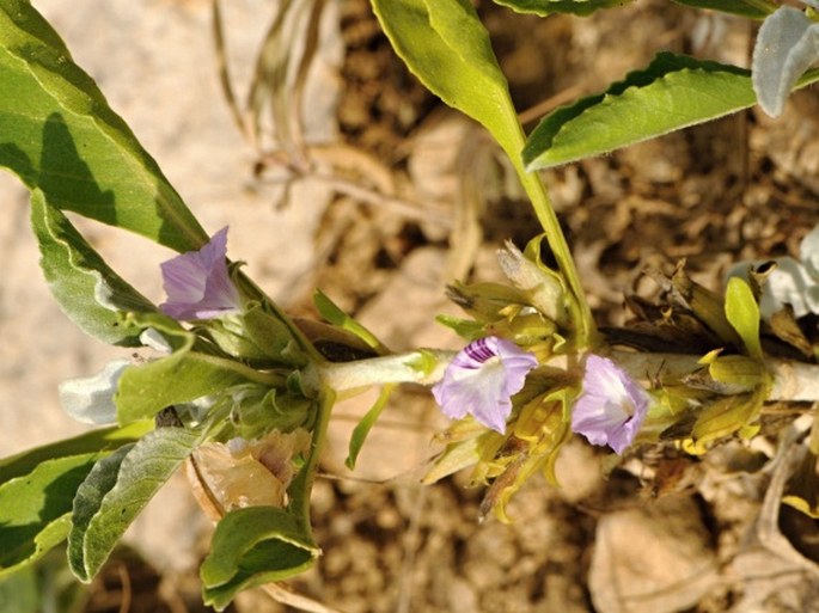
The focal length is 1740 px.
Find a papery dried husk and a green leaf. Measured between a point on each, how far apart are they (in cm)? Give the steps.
Papery dried husk: at (245, 472), depth ≈ 25.4 cm
Green leaf: at (175, 374), depth ≈ 23.6 cm
Gap in the image plane ≈ 1.7 cm
Depth gap = 25.4 − 23.6 = 1.8 cm
Distance = √(gap in the image plane² + depth gap²) = √(1.7² + 1.8²) = 2.5 cm
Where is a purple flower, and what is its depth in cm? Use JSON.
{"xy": [484, 381], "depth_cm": 24.9}
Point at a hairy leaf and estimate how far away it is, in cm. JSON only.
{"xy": [122, 494], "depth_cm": 24.4}
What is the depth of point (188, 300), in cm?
25.4
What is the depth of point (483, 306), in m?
0.26
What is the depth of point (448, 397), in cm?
25.0
